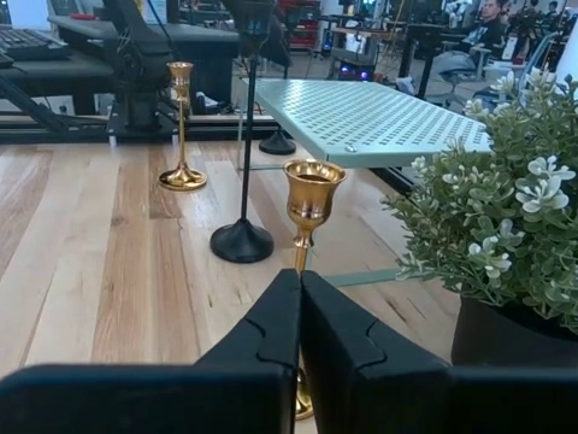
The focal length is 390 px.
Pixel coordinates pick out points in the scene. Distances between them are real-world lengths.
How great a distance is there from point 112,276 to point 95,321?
58 millimetres

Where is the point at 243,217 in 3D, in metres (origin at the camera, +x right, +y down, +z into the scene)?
(-0.048, 0.001, 0.405)

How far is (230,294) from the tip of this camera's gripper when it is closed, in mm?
251

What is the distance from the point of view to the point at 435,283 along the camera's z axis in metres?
0.398

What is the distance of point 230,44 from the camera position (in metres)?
1.152

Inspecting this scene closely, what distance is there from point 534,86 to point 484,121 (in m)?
0.030

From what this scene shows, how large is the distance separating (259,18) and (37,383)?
1.084 feet

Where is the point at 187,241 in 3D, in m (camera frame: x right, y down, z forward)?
(-0.112, 0.027, 0.418)

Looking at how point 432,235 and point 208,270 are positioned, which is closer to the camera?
point 432,235

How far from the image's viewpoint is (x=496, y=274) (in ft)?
0.619

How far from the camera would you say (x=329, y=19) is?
10.622 ft

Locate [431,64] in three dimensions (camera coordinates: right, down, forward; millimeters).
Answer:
(1184, -1273, 3331)

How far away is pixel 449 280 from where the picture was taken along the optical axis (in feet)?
0.767

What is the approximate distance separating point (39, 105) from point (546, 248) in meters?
0.708

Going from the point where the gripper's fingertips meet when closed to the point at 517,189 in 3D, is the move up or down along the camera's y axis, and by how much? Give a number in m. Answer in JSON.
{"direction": "up", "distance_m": 0.033}

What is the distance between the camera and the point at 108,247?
1.281 feet

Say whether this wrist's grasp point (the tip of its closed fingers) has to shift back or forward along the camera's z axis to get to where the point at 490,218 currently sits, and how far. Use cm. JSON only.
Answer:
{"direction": "forward", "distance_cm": 10.8}

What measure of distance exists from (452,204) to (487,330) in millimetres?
88

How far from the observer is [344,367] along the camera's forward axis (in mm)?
64

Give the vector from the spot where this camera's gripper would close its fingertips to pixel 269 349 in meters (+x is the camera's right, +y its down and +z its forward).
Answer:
(-0.006, 0.002, -0.047)

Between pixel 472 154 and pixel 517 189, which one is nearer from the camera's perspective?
pixel 517 189

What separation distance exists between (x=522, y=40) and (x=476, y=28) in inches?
14.66

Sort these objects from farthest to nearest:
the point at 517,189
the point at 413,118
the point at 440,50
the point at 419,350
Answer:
the point at 440,50, the point at 413,118, the point at 517,189, the point at 419,350

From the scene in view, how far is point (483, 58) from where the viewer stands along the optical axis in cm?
332.0

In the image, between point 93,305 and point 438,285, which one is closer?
point 93,305

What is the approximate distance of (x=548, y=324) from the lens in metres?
0.233

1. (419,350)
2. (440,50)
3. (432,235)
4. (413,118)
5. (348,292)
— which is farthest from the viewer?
(440,50)
